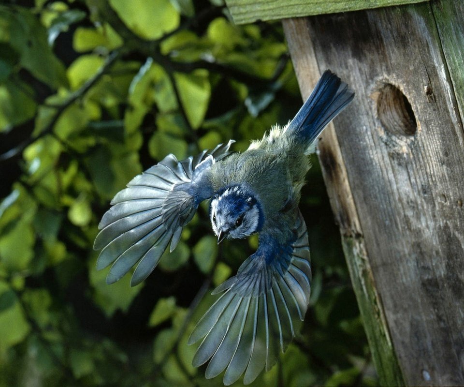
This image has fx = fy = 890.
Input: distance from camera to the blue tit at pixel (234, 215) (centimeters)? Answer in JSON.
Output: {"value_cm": 34.0}
